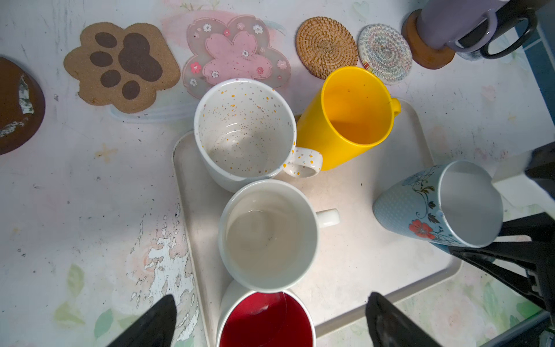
Question: From the camera's angle, does the light blue mug at (438,193) head right if it's pushed away from the brown disc at (326,46)?
Answer: yes

Question: Scanning the camera image from right to left, does the light blue mug at (438,193) show up later than the gripper?
Answer: no

Question: Applying a synthetic depth-of-field filter focused right near the lens, which would lose less detail, the brown disc at (326,46) or the light blue mug at (438,193)?
Answer: the light blue mug

Question: If a banner gradually covered the image from the bottom up, which of the speckled cream mug at (243,124) or the light blue mug at (438,193) would be hidden first?
Answer: the light blue mug

Question: If the photo is rotated 90 degrees clockwise, which ends up farther left: the light blue mug at (438,193) or the speckled cream mug at (243,124)?
Answer: the light blue mug

Question: Would a depth camera at this viewpoint give the brown disc at (326,46) a greater depth reading than the light blue mug at (438,193)?
Answer: yes

